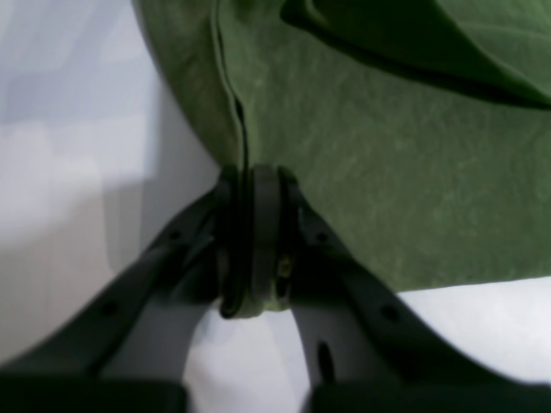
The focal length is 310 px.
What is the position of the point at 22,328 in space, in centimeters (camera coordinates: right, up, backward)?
(-8.2, -4.0, -9.3)

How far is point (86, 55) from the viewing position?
117mm

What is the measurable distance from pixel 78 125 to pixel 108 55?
1.24 inches

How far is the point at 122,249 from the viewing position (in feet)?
0.346

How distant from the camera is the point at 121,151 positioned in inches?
4.43

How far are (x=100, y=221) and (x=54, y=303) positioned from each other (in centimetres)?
3.0

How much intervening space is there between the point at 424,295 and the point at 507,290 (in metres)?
0.037

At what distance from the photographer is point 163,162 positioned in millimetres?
114

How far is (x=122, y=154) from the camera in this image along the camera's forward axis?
112mm

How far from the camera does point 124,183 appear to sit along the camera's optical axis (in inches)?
4.34

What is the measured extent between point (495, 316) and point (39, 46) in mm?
207

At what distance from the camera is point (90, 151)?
0.110 m

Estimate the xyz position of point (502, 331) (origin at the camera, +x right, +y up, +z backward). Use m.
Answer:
(0.088, -0.049, -0.127)

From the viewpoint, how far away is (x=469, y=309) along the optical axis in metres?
0.127

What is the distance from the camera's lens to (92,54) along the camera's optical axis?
0.118 metres

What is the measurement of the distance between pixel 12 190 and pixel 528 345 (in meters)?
0.202

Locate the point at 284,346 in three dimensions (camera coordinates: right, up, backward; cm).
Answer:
(0.3, -5.1, -11.4)

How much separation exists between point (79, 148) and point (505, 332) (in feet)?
0.583
